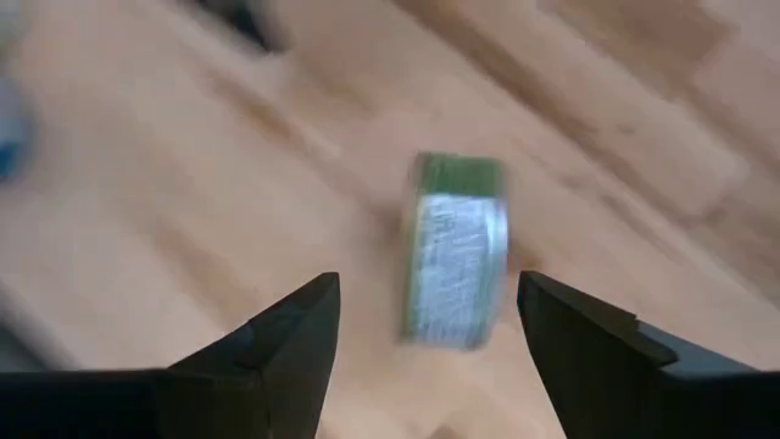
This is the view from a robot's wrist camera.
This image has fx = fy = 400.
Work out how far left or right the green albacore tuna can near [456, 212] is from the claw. right 1 centimeter
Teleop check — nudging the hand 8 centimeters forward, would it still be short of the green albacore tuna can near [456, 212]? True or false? false
